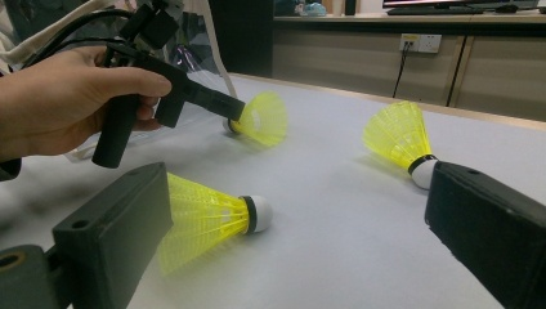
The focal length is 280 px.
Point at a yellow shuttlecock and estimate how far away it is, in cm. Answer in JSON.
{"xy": [262, 124], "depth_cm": 34.4}
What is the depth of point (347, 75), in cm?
159.1
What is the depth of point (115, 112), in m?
0.250
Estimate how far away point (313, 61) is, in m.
1.696
